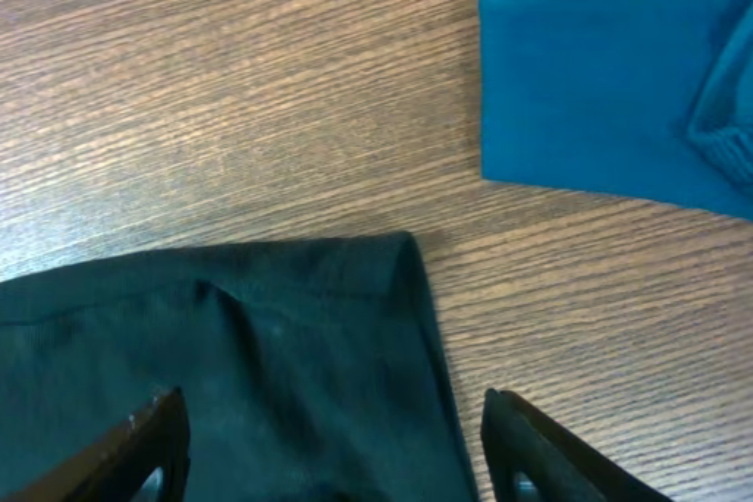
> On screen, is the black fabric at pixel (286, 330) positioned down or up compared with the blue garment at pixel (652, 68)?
down
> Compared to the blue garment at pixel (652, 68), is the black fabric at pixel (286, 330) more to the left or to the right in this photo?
left
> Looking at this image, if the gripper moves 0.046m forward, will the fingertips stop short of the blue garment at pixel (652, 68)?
yes
